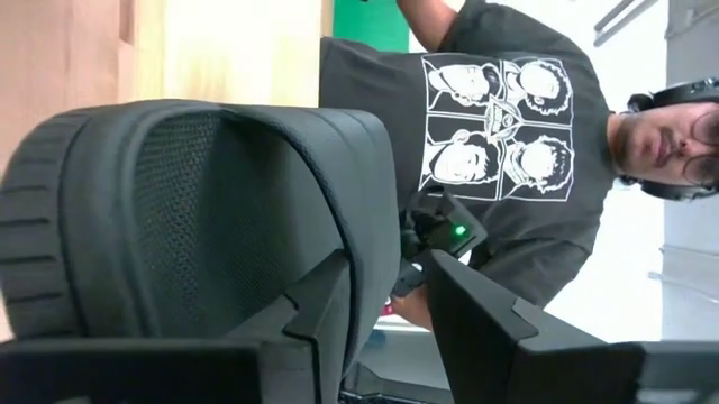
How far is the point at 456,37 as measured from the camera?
773 mm

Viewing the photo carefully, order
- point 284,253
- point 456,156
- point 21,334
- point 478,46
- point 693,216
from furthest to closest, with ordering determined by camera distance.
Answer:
point 693,216, point 478,46, point 456,156, point 284,253, point 21,334

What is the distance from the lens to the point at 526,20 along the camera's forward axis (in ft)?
2.48

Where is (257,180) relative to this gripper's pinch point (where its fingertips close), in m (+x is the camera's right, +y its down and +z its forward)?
(-0.045, -0.027, 0.011)

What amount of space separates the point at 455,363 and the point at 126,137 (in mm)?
90

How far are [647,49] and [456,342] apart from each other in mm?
3767

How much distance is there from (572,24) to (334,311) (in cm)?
381.5

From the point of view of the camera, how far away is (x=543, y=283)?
68.4 centimetres

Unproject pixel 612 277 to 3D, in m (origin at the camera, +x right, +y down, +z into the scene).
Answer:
(2.027, 0.590, 2.911)

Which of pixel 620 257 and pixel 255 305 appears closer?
pixel 255 305

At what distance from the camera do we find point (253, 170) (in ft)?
0.39

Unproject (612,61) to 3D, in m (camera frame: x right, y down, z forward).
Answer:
(2.015, -1.155, 2.889)

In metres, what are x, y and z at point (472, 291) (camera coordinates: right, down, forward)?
(0.023, 0.018, 0.076)

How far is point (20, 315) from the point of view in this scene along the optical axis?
0.226 ft

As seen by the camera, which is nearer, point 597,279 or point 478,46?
point 478,46

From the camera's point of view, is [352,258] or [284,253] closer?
[352,258]

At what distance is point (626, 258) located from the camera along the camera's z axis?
9.557ft

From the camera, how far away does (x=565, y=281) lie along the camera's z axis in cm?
70.2

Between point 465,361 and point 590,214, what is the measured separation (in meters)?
0.75

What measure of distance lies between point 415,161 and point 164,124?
0.58 m

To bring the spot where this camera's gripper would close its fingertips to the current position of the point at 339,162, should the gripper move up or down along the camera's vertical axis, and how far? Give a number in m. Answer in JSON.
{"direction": "up", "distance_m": 0.032}

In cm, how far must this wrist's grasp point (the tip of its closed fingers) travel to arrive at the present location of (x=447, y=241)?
35.3

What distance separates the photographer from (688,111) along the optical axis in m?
0.60

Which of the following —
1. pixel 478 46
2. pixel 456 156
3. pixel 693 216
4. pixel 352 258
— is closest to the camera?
pixel 352 258

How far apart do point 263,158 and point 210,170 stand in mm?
21

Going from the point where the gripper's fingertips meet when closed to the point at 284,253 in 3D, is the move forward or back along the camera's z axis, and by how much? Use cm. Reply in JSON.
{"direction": "forward", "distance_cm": 2.4}

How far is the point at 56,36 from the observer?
236 mm
